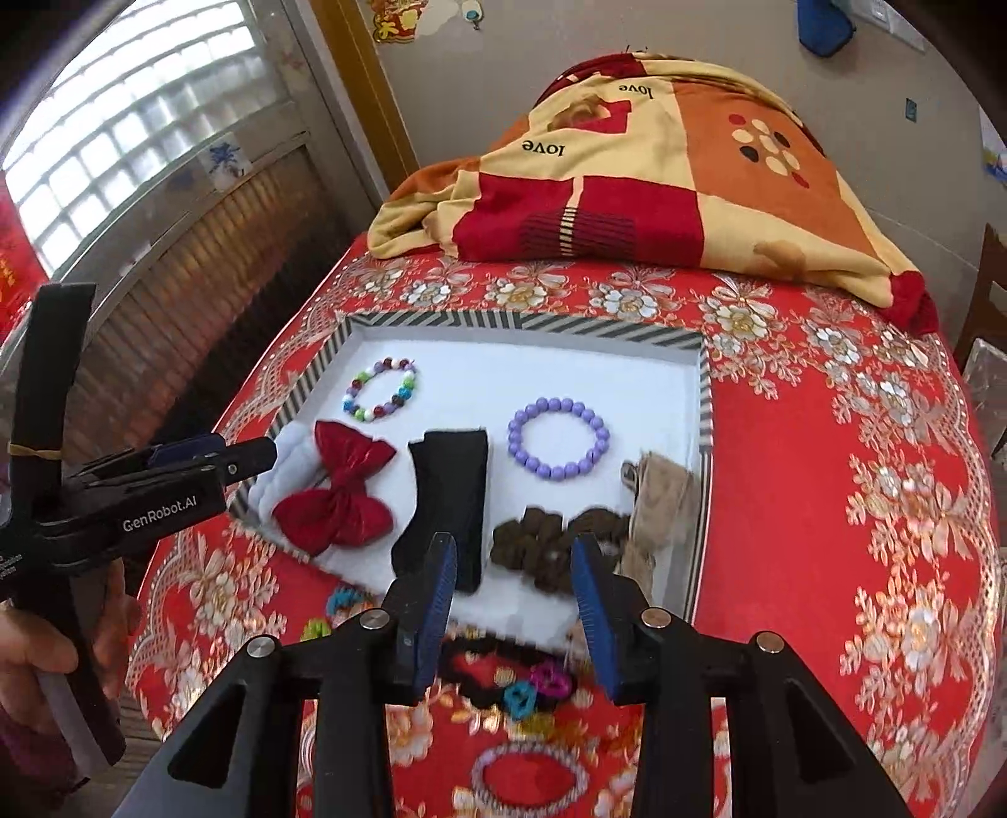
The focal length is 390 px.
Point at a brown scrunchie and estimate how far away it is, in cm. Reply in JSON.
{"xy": [533, 543], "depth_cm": 20.7}
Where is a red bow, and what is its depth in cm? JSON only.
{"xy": [337, 515], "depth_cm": 24.6}
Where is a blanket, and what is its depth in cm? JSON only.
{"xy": [641, 157], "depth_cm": 33.9}
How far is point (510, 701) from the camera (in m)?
0.173
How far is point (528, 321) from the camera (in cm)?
30.2
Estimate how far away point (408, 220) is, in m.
0.456
